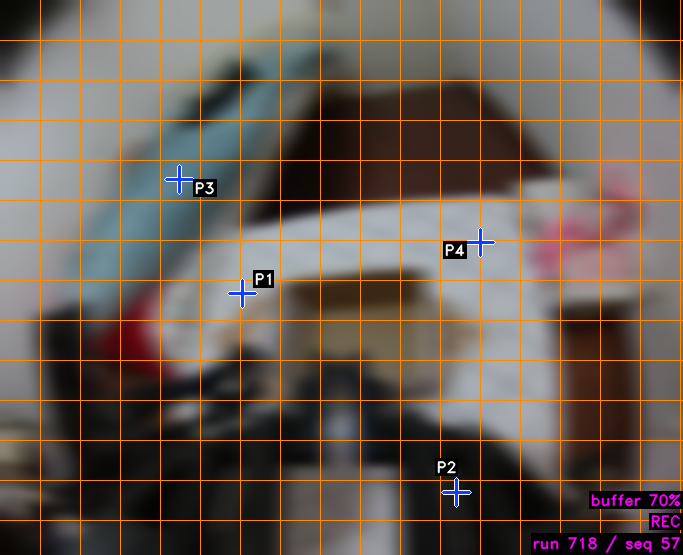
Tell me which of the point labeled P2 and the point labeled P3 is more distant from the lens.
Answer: point labeled P3
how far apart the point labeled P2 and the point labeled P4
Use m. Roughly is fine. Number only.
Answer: 0.35
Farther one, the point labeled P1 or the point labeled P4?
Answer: point labeled P1
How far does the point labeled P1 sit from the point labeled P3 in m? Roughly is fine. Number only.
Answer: 0.35
